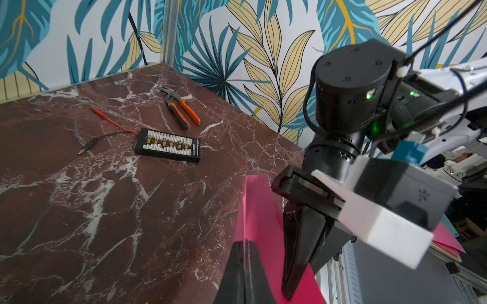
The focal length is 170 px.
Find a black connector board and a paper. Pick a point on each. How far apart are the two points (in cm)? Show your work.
Black connector board: at (158, 144), depth ~ 40.7 cm
Paper: at (444, 238), depth ~ 59.3 cm
Difference across the image ~ 95.2 cm
Depth difference = 59.3 - 40.7 = 18.6 cm
Total distance = sqrt(difference across the image**2 + depth difference**2) = sqrt(95.2**2 + 18.6**2) = 97.0 cm
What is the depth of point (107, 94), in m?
0.467
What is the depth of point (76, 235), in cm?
25.7
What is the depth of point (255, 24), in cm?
58.7
